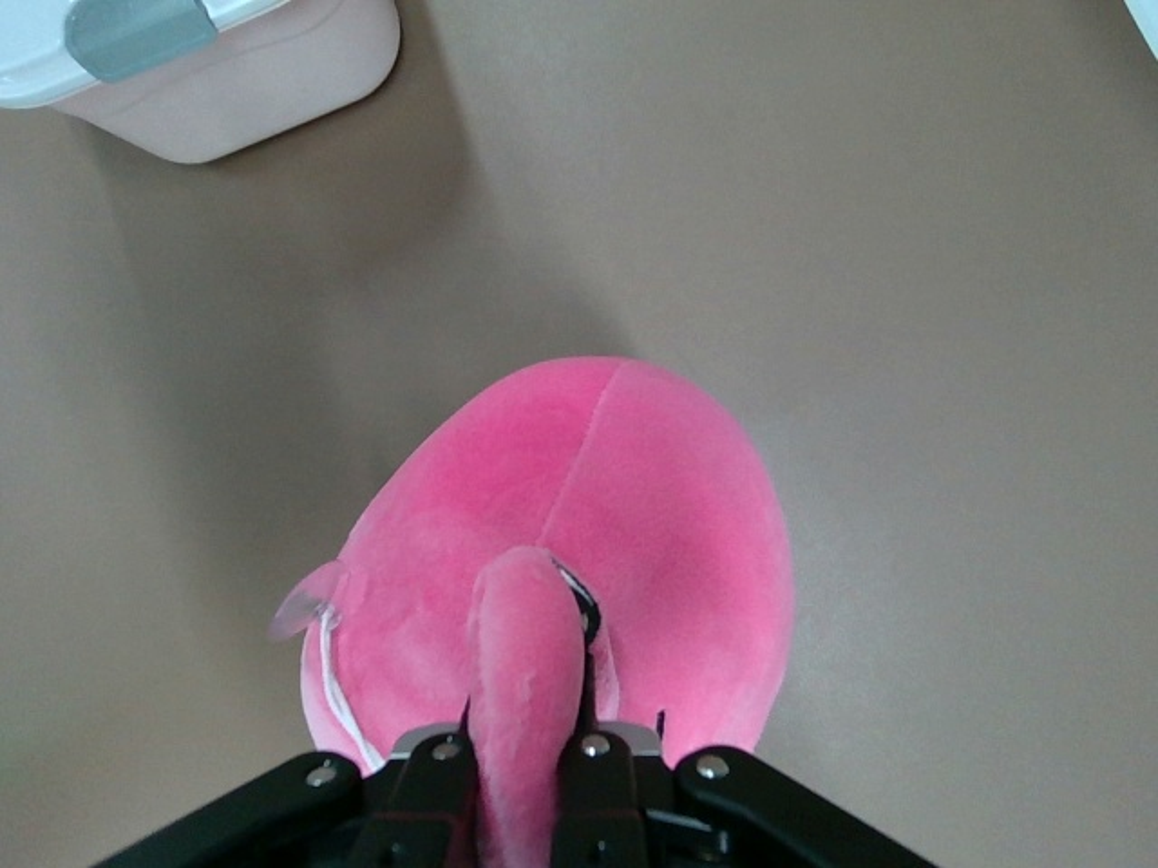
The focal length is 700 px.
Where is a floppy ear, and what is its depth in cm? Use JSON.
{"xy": [315, 592], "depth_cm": 19.0}
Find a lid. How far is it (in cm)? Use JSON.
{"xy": [62, 46], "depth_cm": 33.0}
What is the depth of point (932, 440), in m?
0.42
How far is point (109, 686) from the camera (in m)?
0.47
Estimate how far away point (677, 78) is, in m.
0.45
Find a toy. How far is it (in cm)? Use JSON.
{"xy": [597, 478], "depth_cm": 19.0}
